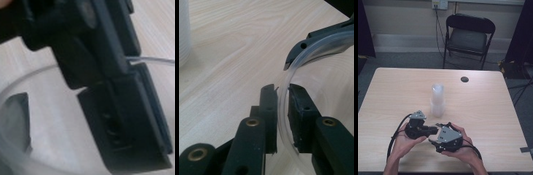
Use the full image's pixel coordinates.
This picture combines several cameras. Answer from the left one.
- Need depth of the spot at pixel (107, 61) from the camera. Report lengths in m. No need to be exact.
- It's roughly 0.10 metres from the lens.
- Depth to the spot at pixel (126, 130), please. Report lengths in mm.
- It's roughly 81 millimetres from the lens.
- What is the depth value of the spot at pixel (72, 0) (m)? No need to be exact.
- It's roughly 0.08 metres from the lens.
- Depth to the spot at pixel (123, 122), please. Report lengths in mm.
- I'd say 80 millimetres.
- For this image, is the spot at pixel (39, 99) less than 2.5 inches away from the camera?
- no
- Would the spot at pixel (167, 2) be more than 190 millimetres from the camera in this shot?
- yes
